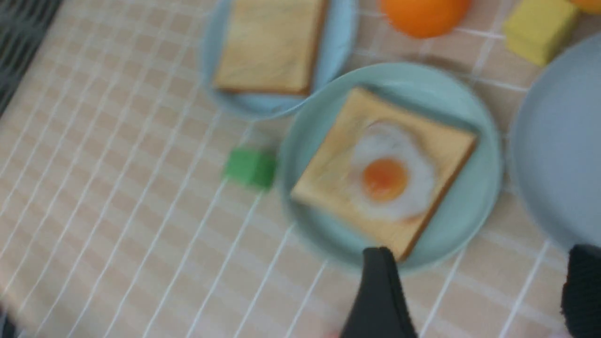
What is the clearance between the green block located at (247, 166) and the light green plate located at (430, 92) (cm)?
1.0

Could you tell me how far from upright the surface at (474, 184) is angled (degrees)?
81

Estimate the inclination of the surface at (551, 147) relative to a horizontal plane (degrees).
8

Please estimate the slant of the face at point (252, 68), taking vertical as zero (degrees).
87

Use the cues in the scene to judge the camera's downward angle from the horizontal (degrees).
59

